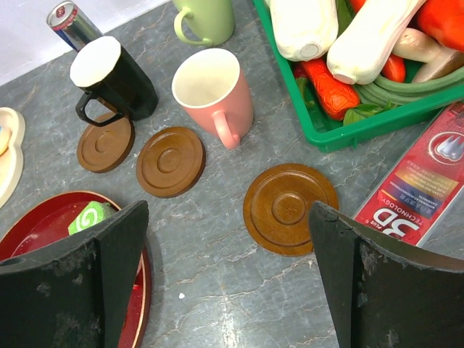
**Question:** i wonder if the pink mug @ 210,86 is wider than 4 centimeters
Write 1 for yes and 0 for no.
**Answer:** 1

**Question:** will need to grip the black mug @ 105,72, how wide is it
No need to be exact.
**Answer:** roughly 10 centimeters

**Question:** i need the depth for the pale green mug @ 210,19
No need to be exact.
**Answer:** roughly 42 centimeters

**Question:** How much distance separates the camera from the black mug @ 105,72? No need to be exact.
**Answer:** roughly 37 centimeters

